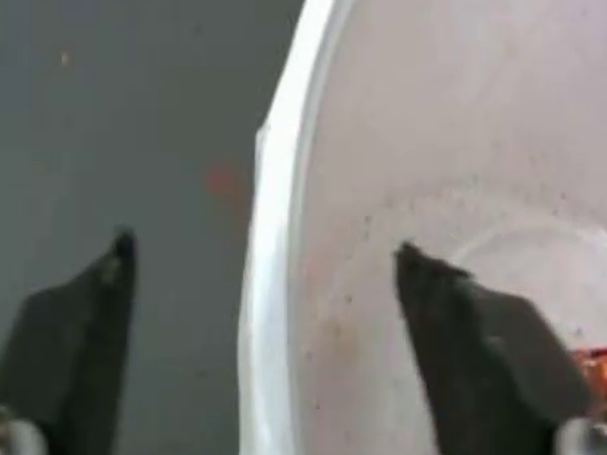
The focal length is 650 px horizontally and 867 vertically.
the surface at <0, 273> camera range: 16.3 centimeters
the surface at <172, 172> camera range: 19.3 centimeters
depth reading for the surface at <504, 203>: 21.4 centimeters
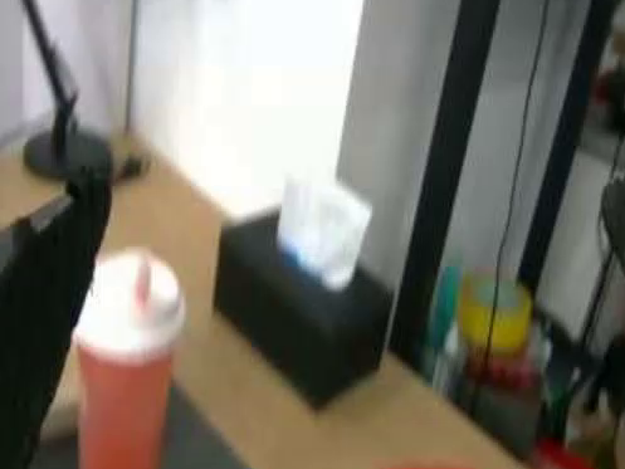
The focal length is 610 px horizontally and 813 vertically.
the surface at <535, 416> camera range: 102.0 centimeters
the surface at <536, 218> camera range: 136.3 centimeters
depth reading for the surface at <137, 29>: 117.2 centimeters
